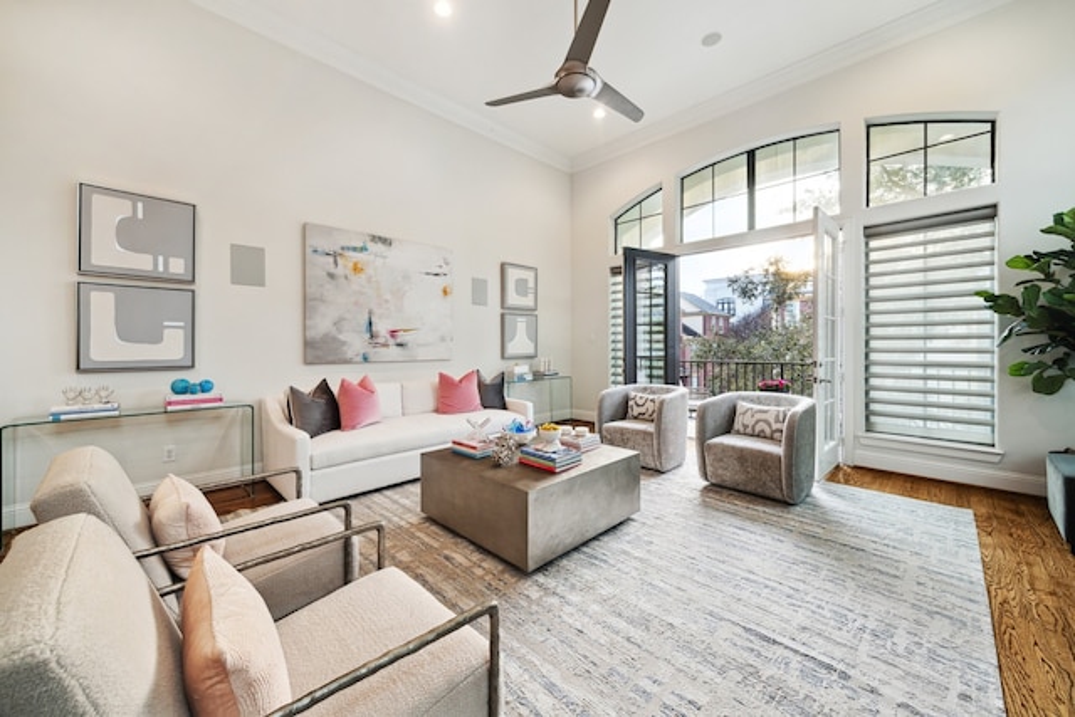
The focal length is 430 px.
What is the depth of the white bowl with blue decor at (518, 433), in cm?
281.2
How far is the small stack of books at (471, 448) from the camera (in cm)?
281.7
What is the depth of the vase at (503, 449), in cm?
267.0
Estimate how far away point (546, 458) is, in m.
2.582
